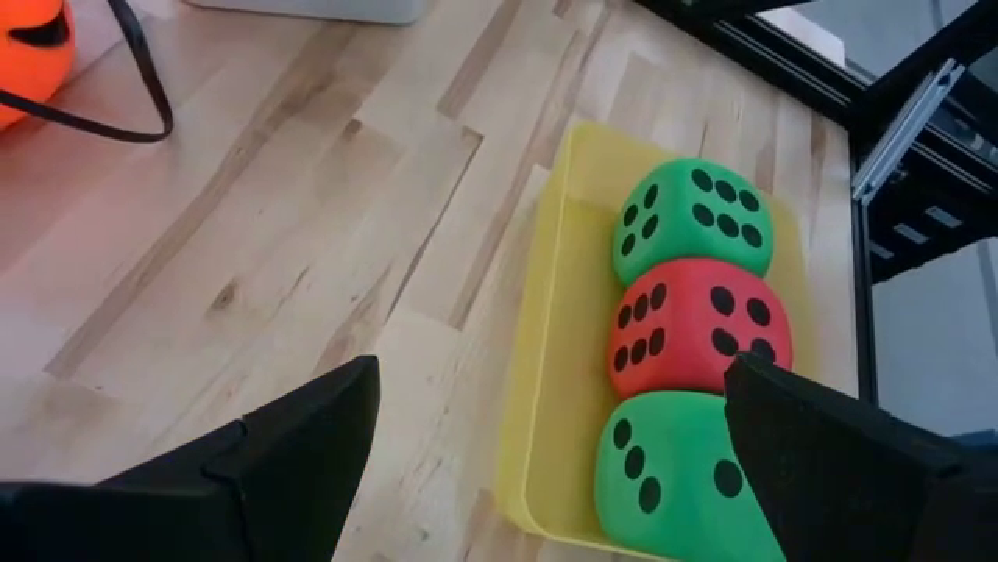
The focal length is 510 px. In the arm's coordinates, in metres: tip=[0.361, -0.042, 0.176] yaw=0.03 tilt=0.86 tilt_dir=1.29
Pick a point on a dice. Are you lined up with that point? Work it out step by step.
Dice: pixel (694, 330)
Where the gripper would land if it went straight down: (403, 469)
Error right in the picture ~ 0.136 m
Error up in the picture ~ 0.067 m
Picture right, in the arm's axes = (cos(yaw), sin(yaw)) = (cos(0.03), sin(0.03)) = (1.000, 0.030)
Picture up, in the arm's axes = (-sin(yaw), cos(yaw)) = (-0.030, 1.000)
Move = error right * picture right + error up * picture up = 0.136 * (1.000, 0.030) + 0.067 * (-0.030, 1.000) = (0.134, 0.071) m
Goal = tip + move = (0.361, -0.042) + (0.134, 0.071) = (0.495, 0.029) m
Distance to move = sqrt(0.134**2 + 0.071**2) = 0.152 m
Lined up (within 0.02 m)? 0.152 >= 0.02, so no
